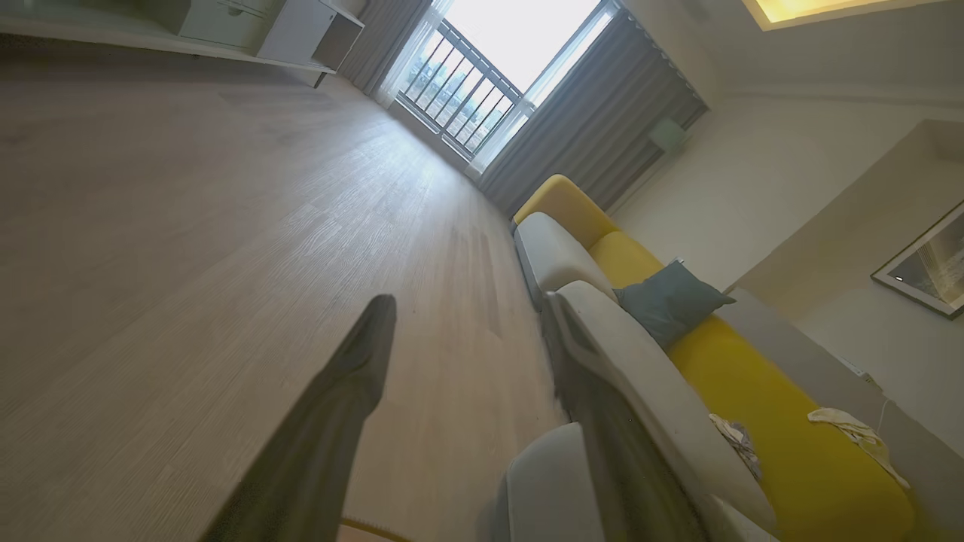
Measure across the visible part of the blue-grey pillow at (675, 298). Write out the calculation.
Real size: about 34.8 cm
Edge pixels: (657, 273), (695, 326)
Apparent size = sqrt((695 - 657)^2 + (326 - 273)^2) = 65 px
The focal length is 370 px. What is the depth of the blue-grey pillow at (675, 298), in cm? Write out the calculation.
Depth = focal length * real size / apparent size = 370 * 34.8 / 65 = 198.1 cm
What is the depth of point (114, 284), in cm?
61.5
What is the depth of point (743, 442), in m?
1.218
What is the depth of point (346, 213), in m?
1.377
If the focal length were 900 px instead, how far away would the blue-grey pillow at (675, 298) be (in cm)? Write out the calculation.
Depth = focal length * real size / apparent size = 900 * 34.8 / 65 = 481.8 cm
